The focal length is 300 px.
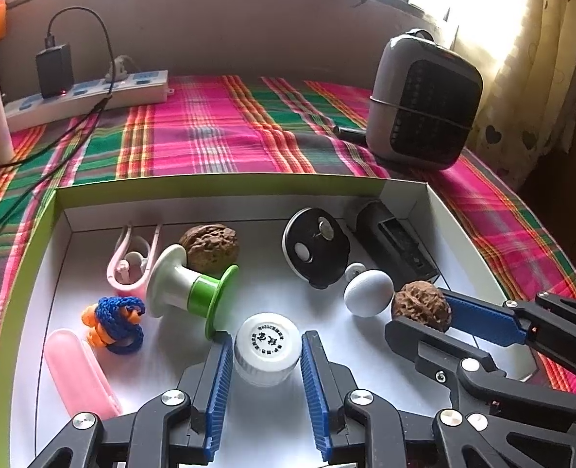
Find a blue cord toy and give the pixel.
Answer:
(118, 325)

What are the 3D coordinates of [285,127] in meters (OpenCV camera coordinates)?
(-0.002, -0.113, 0.304)

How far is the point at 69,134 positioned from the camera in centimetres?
24.1

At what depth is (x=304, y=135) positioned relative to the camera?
0.28 metres

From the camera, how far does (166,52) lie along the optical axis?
0.42m

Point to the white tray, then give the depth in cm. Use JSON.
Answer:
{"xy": [450, 221], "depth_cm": 17.5}

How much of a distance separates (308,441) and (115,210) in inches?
6.03

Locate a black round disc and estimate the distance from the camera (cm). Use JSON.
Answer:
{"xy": [317, 248], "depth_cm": 15.0}

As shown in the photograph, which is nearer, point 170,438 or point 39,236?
point 170,438

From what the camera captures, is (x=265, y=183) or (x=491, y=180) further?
(x=491, y=180)

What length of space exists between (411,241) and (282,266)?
7.7 cm

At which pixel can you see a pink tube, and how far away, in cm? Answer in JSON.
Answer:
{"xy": [81, 384], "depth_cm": 7.5}

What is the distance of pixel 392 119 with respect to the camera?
25.0 cm

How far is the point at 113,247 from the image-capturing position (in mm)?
149

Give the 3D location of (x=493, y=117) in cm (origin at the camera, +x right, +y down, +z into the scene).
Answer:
(51.6, -30.4, 58.2)

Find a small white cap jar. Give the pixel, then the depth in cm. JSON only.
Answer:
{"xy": [267, 350], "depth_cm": 10.6}

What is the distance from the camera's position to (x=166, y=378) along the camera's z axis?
0.11m

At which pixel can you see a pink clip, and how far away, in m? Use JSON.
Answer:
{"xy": [132, 257], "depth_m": 0.130}

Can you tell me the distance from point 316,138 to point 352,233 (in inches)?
5.16

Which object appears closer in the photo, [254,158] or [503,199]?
[254,158]

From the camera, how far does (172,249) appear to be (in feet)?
0.38

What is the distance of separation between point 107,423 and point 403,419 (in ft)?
0.28

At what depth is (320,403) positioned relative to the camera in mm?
74
